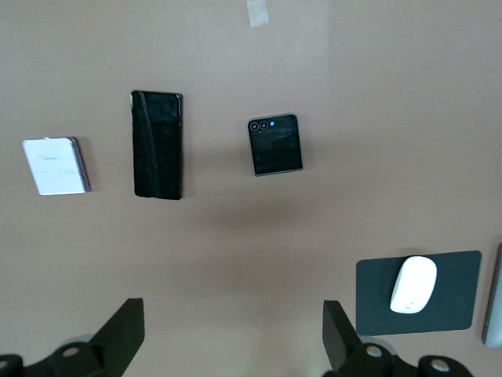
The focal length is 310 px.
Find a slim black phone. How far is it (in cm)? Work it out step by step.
Pixel: (158, 111)
Edge pixels: (156, 92), (156, 197)
Size in pixels = 197 - 92 = 105 px
Actual size ~ 15.5 cm
Depth = focal length * actual size / size in pixels = 310 * 15.5 / 105 = 45.8 cm
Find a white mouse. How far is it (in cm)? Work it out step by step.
Pixel: (416, 282)
Edge pixels: (396, 280), (432, 291)
Size in pixels = sqrt((432 - 396)**2 + (291 - 280)**2) = 38 px
Actual size ~ 6.2 cm
Depth = focal length * actual size / size in pixels = 310 * 6.2 / 38 = 50.6 cm
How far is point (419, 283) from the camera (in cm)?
49.4
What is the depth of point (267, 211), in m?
0.479
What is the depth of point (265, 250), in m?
0.502
